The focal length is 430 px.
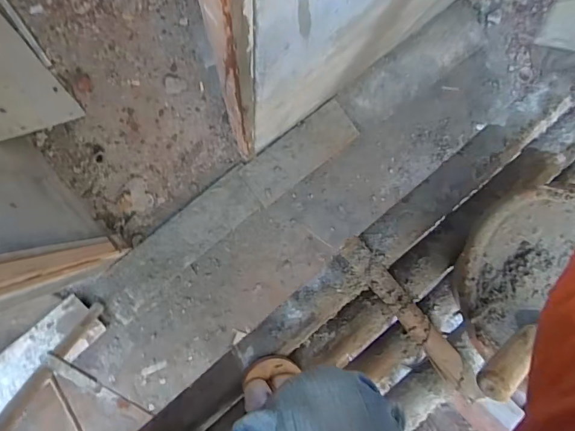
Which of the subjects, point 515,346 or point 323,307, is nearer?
point 515,346

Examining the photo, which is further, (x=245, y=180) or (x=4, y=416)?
(x=245, y=180)

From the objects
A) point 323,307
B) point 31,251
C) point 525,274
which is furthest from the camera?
point 31,251

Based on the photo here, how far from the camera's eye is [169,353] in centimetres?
259.6

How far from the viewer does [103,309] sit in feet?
7.979

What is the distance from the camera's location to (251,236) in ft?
8.328

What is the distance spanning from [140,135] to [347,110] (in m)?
1.225

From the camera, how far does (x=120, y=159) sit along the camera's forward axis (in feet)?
8.017

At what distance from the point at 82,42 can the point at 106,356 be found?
6.023ft

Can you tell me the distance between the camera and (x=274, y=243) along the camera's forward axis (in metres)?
2.580

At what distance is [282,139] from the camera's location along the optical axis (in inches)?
98.06

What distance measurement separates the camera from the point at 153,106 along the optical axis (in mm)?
2447

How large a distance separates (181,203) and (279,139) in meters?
0.690

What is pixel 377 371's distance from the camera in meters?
0.686

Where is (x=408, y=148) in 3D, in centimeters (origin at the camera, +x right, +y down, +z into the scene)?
(77.0, -42.2, 269.6)

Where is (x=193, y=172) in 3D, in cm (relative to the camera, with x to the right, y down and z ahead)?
(-55.0, -25.3, 249.4)

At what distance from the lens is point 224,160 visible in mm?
2494

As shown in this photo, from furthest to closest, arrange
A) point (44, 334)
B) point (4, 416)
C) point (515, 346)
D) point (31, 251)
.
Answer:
point (44, 334) > point (31, 251) > point (4, 416) > point (515, 346)

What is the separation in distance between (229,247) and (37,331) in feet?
3.736

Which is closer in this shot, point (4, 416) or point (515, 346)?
point (515, 346)

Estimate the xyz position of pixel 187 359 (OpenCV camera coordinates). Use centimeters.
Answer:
(-61.4, 88.4, 260.4)

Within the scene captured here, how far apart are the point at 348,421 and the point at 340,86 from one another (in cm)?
230.4

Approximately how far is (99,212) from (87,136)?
0.438 m
